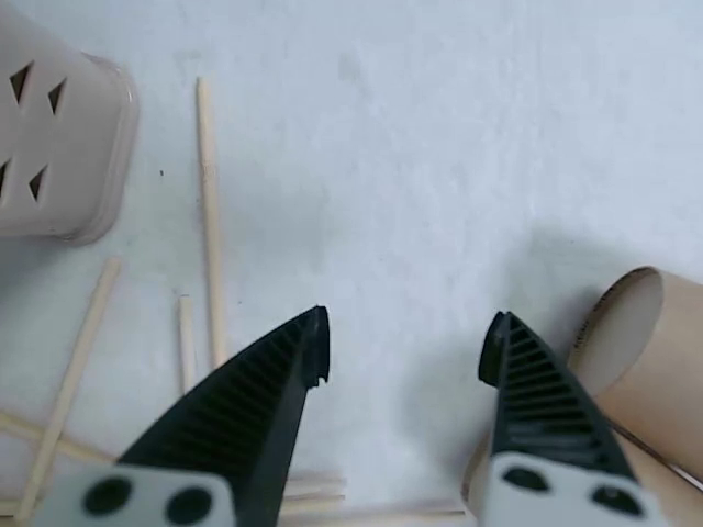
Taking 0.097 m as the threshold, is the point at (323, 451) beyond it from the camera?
Yes.
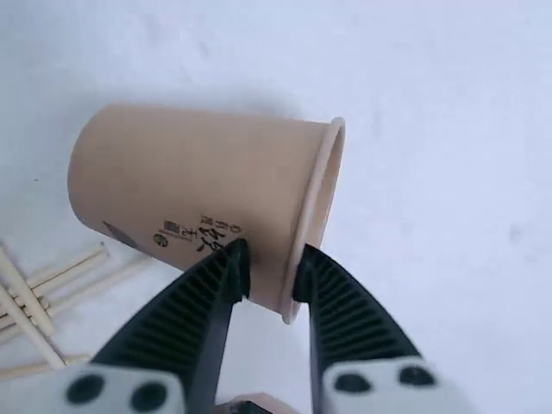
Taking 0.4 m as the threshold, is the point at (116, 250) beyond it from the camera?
No.
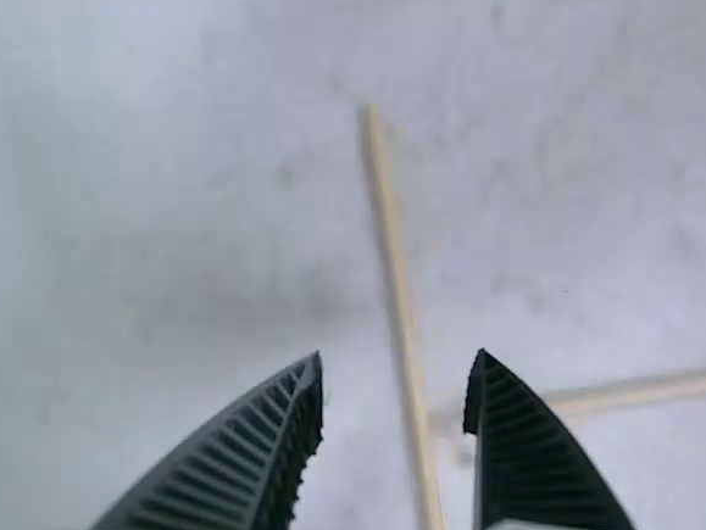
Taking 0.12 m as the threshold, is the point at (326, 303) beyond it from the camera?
Yes.
